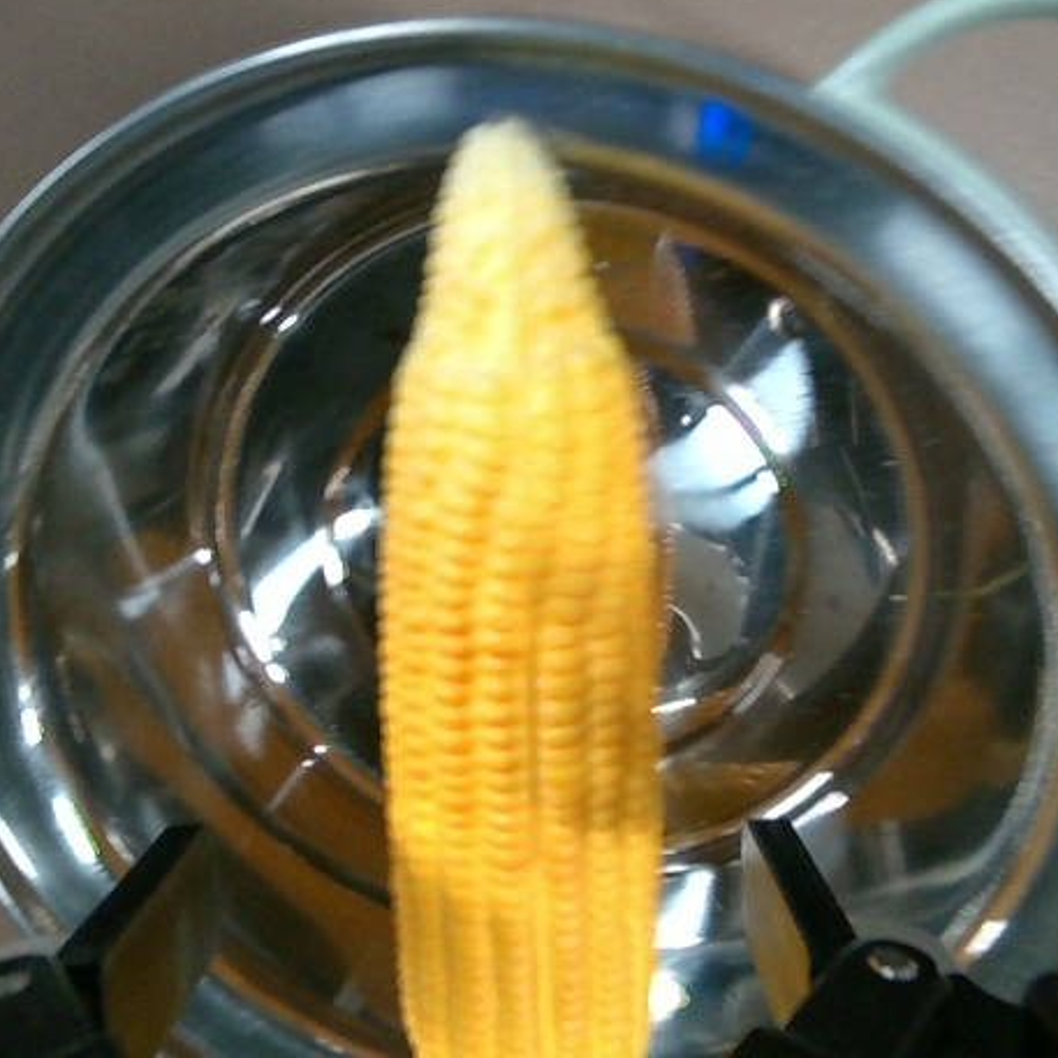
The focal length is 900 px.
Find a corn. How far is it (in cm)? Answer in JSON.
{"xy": [519, 654], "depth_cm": 15.2}
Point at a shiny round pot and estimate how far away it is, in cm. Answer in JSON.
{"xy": [945, 654], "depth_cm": 21.2}
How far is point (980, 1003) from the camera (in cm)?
10.4
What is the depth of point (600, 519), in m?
0.148
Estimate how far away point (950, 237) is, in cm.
13.3
